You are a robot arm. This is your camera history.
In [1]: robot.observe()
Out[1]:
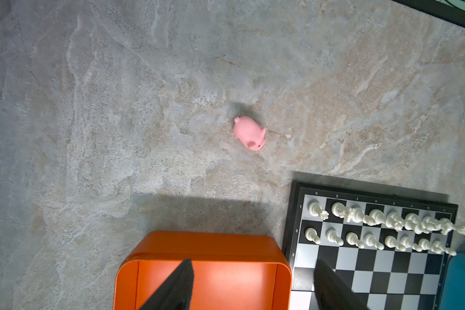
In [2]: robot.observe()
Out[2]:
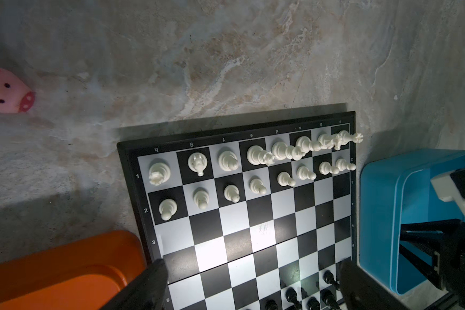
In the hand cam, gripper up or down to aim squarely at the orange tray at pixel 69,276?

down

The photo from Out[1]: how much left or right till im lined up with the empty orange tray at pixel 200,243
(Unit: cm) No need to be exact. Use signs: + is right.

-6

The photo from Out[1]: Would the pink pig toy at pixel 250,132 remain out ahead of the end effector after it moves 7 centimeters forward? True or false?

True.

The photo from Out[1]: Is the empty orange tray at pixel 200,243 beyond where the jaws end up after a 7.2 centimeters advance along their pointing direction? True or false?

True.

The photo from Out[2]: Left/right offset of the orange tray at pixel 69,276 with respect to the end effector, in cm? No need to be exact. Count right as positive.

-13

